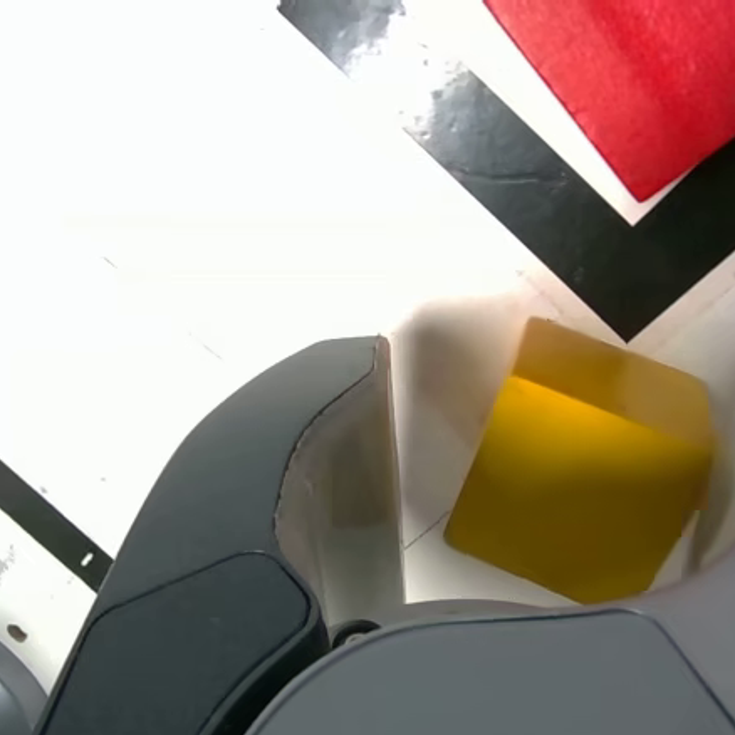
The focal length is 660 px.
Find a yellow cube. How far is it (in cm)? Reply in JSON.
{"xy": [583, 487], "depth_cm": 12.0}
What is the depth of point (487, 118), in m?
0.139
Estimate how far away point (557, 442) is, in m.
0.118
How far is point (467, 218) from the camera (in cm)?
14.8
